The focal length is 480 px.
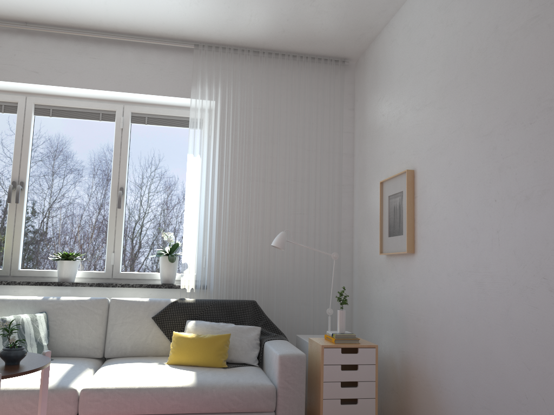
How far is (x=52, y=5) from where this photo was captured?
3.44 metres

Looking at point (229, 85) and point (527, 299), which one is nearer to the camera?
point (527, 299)

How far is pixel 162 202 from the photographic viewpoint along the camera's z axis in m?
4.04

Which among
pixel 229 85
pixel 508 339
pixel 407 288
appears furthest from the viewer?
pixel 229 85

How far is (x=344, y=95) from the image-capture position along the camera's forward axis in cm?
418

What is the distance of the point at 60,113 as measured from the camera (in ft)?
13.0

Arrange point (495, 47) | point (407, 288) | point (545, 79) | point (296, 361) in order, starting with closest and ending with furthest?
point (545, 79) < point (495, 47) < point (296, 361) < point (407, 288)

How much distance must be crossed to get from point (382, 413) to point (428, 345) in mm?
852

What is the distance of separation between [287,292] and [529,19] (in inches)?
98.6

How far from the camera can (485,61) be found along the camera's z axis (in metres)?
2.33

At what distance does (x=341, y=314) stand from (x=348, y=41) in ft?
7.23

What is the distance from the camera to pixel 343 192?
161 inches

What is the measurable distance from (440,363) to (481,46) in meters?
1.66

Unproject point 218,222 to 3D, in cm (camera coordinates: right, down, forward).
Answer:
(-46, 5, 378)

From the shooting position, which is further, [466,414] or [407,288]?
[407,288]

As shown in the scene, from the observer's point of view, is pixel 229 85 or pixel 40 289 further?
pixel 229 85

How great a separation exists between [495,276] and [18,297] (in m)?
2.96

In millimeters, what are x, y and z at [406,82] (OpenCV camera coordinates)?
(859, -889, 3193)

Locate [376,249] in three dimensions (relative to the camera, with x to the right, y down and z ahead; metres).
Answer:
(0.74, 0.25, 3.54)

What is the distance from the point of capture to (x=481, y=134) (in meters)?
2.33

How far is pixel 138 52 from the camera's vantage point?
12.7 feet

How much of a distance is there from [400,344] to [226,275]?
1.42 m

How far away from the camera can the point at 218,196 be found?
3.81 meters
